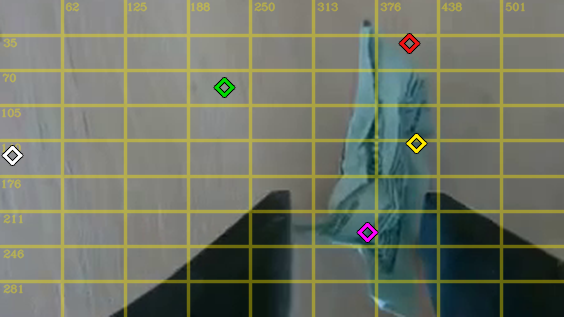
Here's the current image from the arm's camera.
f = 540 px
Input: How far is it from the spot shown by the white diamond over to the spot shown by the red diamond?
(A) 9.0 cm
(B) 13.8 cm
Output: A
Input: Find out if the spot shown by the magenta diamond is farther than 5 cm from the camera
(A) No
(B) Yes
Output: B
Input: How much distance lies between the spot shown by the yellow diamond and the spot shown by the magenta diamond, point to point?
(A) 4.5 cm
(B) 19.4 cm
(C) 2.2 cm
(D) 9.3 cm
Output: C
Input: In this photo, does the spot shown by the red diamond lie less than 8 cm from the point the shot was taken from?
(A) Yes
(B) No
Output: B
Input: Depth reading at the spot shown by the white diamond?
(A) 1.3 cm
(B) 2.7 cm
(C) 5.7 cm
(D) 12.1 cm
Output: D
